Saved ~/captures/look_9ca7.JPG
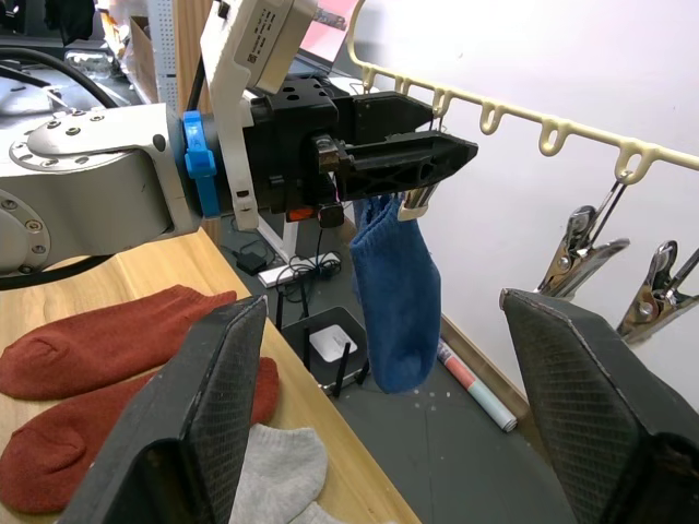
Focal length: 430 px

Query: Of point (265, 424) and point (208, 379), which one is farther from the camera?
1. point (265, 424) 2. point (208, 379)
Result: 1
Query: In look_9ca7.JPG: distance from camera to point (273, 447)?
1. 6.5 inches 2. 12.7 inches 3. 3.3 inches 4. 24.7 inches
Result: 2
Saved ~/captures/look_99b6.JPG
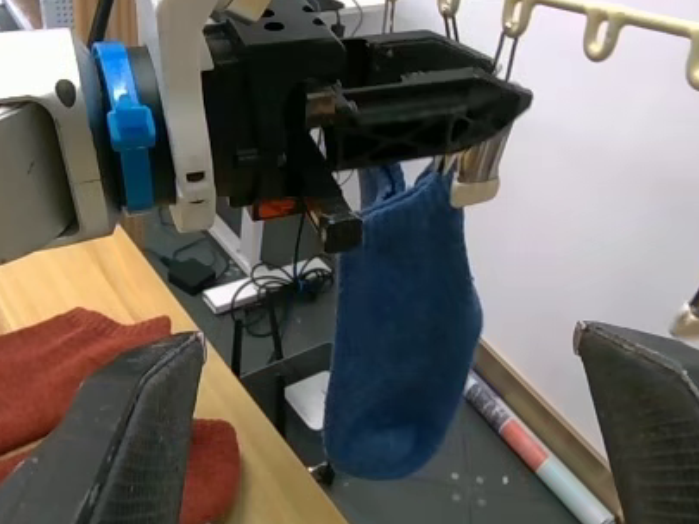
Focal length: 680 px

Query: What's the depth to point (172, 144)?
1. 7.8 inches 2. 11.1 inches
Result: 1
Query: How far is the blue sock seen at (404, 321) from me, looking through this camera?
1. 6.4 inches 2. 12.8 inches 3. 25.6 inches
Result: 2
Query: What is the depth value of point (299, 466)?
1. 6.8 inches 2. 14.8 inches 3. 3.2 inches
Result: 2
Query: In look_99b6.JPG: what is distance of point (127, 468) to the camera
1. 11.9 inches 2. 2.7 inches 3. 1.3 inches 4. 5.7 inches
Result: 2
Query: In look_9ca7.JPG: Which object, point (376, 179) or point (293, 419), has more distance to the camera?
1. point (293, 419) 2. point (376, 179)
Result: 1
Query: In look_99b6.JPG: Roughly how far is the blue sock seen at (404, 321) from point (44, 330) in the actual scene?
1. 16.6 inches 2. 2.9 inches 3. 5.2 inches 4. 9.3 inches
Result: 4
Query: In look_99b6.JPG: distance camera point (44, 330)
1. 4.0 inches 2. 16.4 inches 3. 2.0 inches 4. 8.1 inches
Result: 2
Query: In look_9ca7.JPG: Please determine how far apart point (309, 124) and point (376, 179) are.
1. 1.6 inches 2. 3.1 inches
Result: 1
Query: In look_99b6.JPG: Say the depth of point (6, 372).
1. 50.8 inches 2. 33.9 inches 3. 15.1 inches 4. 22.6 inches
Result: 3
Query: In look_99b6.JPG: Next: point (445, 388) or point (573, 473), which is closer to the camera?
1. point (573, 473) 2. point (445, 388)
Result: 2
